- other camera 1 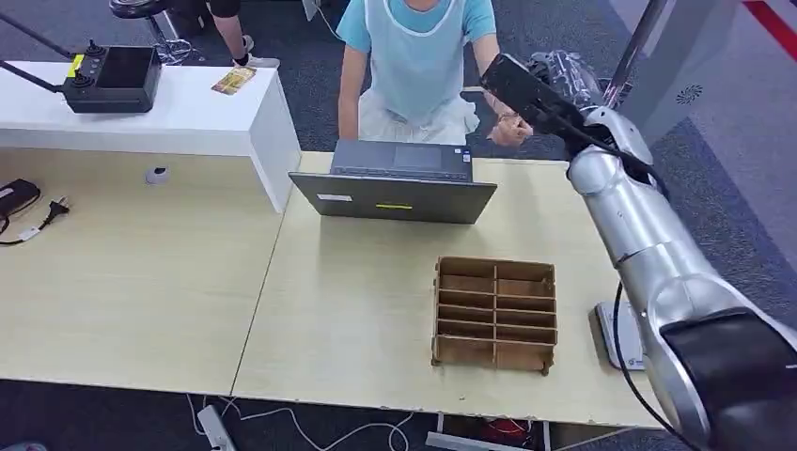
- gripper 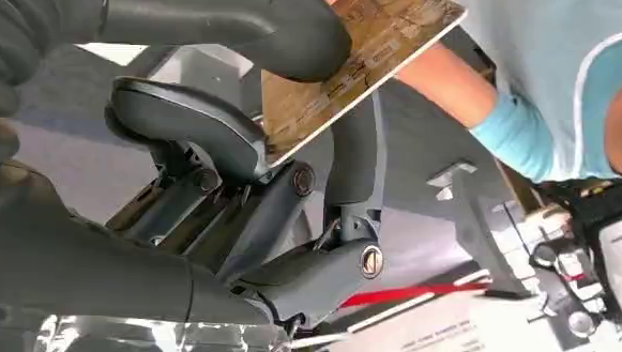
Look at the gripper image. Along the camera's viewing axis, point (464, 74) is 0.61 m out.
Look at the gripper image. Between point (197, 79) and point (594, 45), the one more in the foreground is point (594, 45).
